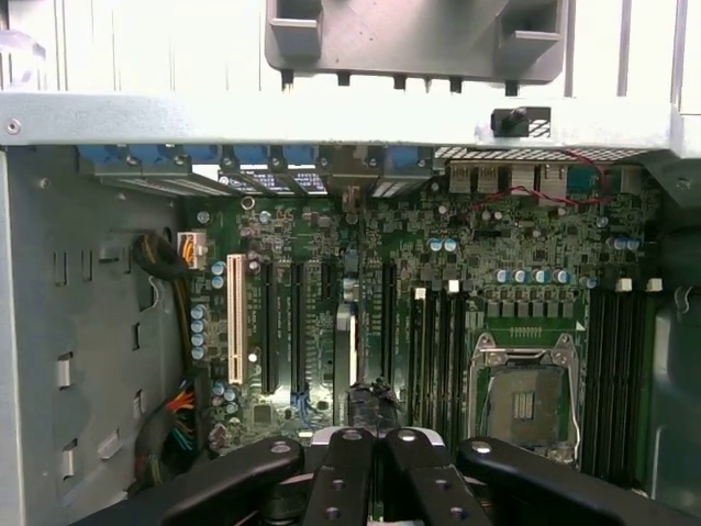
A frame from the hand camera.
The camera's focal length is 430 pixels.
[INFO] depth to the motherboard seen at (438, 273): 29 centimetres
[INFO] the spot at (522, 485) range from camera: 9 centimetres
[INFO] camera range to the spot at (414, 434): 11 centimetres
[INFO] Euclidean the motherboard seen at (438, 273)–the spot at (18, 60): 33 centimetres
